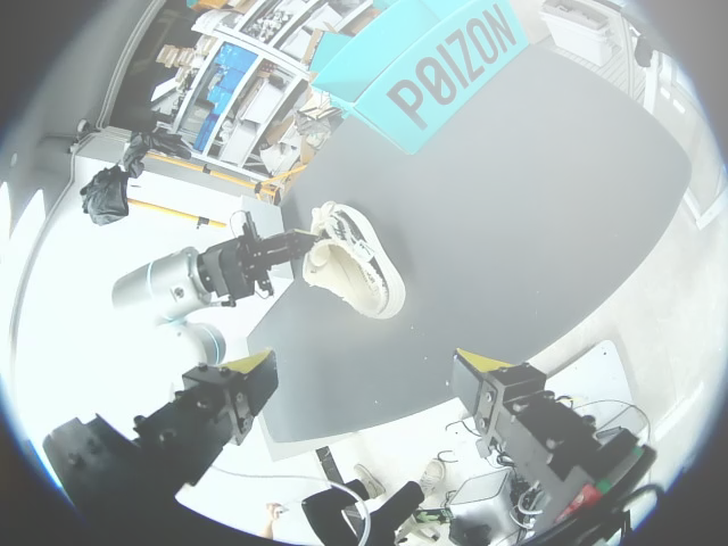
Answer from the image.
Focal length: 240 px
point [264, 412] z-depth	629 mm
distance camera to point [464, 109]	327 mm
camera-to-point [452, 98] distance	312 mm
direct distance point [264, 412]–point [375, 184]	740 mm
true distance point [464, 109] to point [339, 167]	321 mm
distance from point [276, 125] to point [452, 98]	2561 mm
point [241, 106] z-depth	1625 mm
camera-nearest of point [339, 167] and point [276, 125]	point [339, 167]
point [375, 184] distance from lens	443 mm
